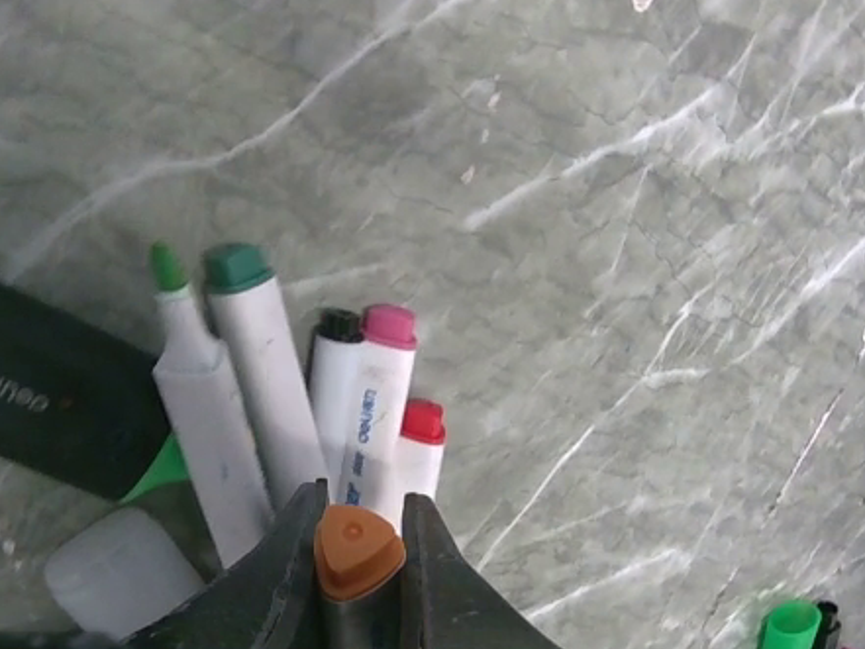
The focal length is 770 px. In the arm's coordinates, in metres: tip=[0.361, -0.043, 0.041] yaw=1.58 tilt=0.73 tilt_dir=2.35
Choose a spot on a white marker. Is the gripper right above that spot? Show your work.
White marker: pixel (197, 381)
Where the gripper would land: (325, 466)
Gap right in the image ≈ -0.029 m
Gap up in the image ≈ 0.028 m
Image right, in the arm's axes = (cos(yaw), sin(yaw)) = (cos(1.58), sin(1.58)) = (-0.009, 1.000)
Image up, in the arm's axes = (-sin(yaw), cos(yaw)) = (-1.000, -0.009)
Move = gap right · image right + gap up · image up = -0.029 · (-0.009, 1.000) + 0.028 · (-1.000, -0.009) = (-0.028, -0.029) m
New position = tip + move = (0.361, -0.043) + (-0.028, -0.029) = (0.333, -0.072) m
Distance to move = √((-0.028)² + (-0.029)²) = 0.040 m
Lined up (within 0.02 m)? 0.040 ≥ 0.02, so no
